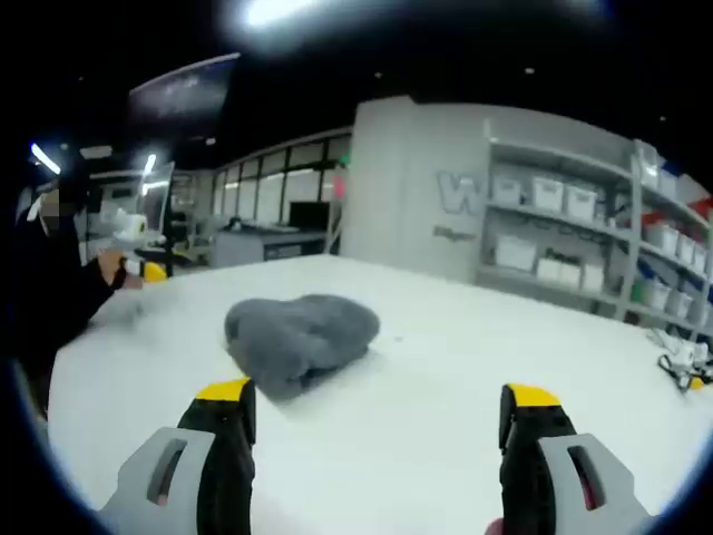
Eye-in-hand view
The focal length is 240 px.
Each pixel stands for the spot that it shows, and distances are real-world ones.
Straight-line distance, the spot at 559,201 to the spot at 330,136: 3.63 m.
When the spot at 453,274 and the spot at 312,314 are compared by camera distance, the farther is the spot at 453,274.
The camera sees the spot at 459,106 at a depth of 2.12 m.
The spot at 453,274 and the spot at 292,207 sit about 2.86 m from each other.
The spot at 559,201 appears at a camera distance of 1.34 m.
